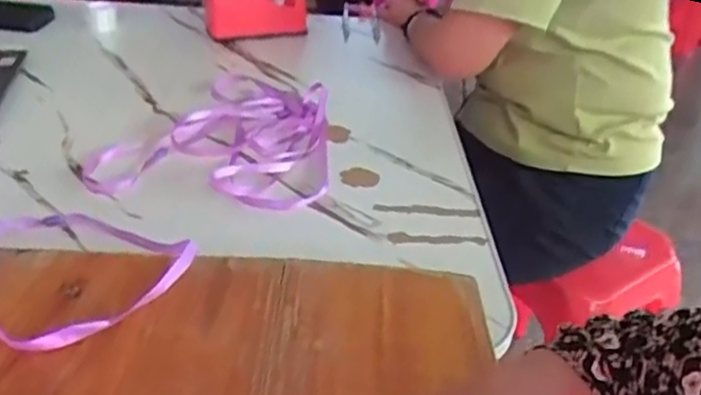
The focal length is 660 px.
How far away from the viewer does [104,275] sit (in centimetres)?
46.1

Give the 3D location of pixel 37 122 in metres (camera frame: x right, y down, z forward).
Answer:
(-0.357, -0.086, 0.751)

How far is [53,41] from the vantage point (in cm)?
96.4

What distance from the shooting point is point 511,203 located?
938 millimetres

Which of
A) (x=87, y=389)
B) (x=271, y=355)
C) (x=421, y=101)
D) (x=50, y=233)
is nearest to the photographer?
(x=87, y=389)

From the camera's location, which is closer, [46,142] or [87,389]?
[87,389]

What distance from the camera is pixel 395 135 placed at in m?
1.042

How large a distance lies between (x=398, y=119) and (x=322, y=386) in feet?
2.207

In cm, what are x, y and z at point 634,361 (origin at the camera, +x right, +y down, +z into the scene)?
(14.0, 8.1, 32.4)

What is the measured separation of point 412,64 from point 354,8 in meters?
0.237

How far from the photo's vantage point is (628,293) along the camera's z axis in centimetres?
98.9

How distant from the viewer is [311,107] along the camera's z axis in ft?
2.669

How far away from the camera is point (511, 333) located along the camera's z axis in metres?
0.504

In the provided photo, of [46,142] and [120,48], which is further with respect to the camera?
[120,48]

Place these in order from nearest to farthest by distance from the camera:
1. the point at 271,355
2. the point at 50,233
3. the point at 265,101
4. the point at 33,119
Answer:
the point at 271,355 < the point at 50,233 < the point at 33,119 < the point at 265,101

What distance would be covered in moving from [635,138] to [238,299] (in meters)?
0.682

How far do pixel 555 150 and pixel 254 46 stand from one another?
48.3cm

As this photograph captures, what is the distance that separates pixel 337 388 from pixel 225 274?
12.8 cm

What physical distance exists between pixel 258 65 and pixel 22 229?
1.526 ft

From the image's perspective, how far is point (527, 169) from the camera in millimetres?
946

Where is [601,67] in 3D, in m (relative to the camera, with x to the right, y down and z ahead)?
(0.361, -0.186, 0.948)

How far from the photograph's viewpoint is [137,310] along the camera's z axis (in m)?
0.427

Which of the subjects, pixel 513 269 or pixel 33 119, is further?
pixel 513 269
